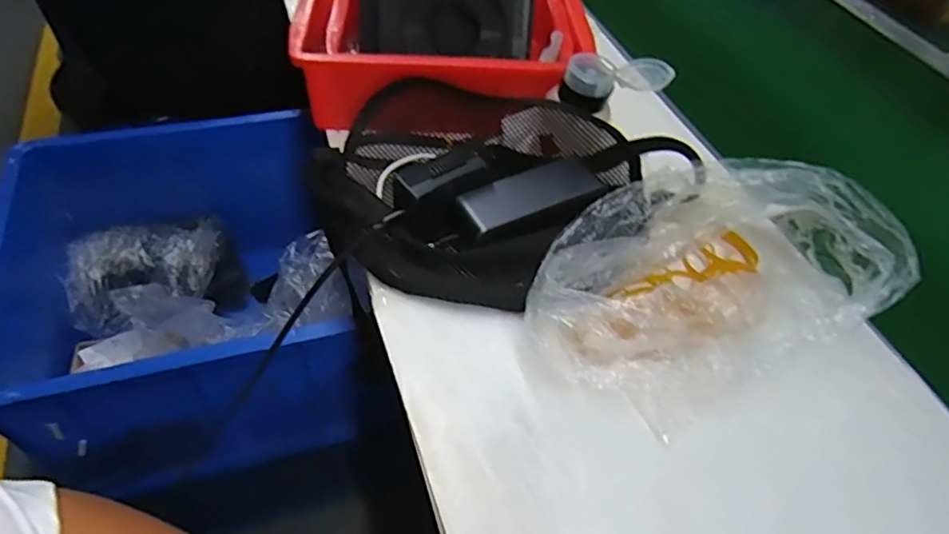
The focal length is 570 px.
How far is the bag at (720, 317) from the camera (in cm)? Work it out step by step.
Edge pixels: (544, 378), (860, 184)
True size ≈ 27.0 cm
Size in pixels = √((860 − 544)² + (378 − 184)²) = 371 px
Depth = focal length × true size / size in pixels = 570 × 27.0 / 371 = 41.5 cm
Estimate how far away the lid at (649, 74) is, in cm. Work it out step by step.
Edge pixels: (615, 73), (676, 76)
True size ≈ 5.1 cm
Size in pixels = √((676 − 615)² + (76 − 73)²) = 61 px
Depth = focal length × true size / size in pixels = 570 × 5.1 / 61 = 47.7 cm
